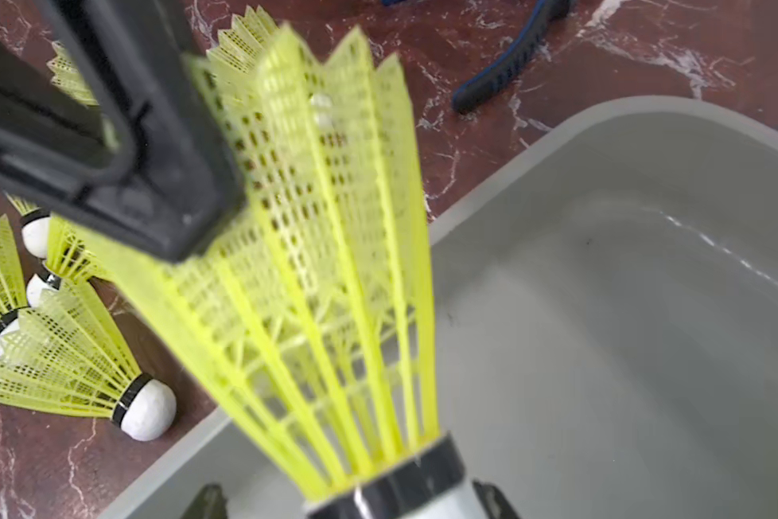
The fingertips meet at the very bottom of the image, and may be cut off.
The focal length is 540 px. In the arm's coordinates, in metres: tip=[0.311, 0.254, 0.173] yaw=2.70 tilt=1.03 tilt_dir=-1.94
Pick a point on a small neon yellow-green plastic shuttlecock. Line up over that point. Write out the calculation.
Small neon yellow-green plastic shuttlecock: pixel (68, 367)
Spot straight below the gripper: (348, 513)
Offset right in the image ≈ -0.157 m
Offset up in the image ≈ 0.070 m
Image right, in the arm's axes = (cos(yaw), sin(yaw)) = (cos(2.70), sin(2.70)) = (-0.904, 0.427)
Image up, in the arm's axes = (-sin(yaw), cos(yaw)) = (-0.427, -0.904)
Move = offset right · image right + offset up · image up = -0.157 · (-0.904, 0.427) + 0.070 · (-0.427, -0.904) = (0.112, -0.130) m
New position = tip + move = (0.311, 0.254) + (0.112, -0.130) = (0.423, 0.124) m
Length of the move = √(0.112² + (-0.130)²) = 0.172 m
Lined up to begin with (within 0.02 m)? 0.172 ≥ 0.02, so no
